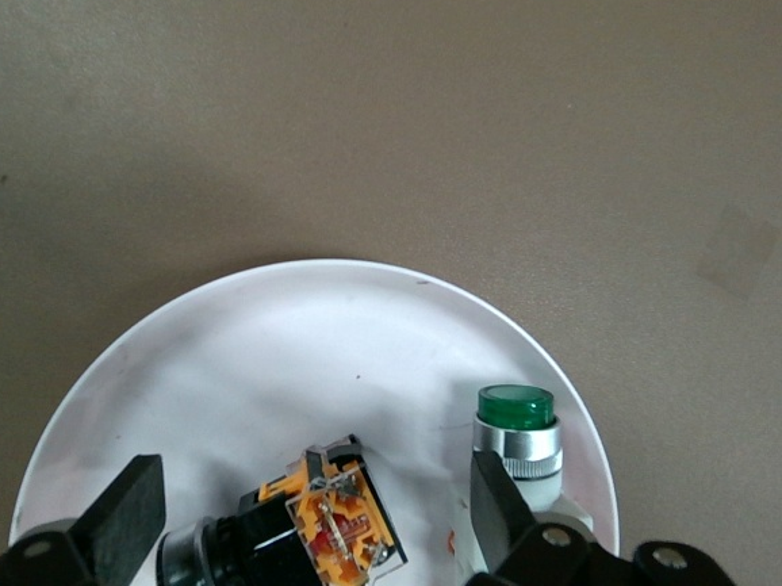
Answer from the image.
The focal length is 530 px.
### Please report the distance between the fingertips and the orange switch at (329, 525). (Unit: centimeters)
Right now, the orange switch at (329, 525) is 2.2 centimeters from the gripper tips.

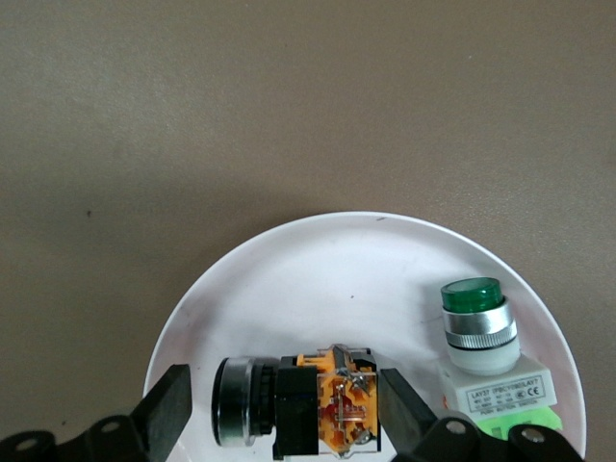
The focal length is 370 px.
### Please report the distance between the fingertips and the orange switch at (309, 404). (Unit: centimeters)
Right now, the orange switch at (309, 404) is 2.8 centimeters from the gripper tips.

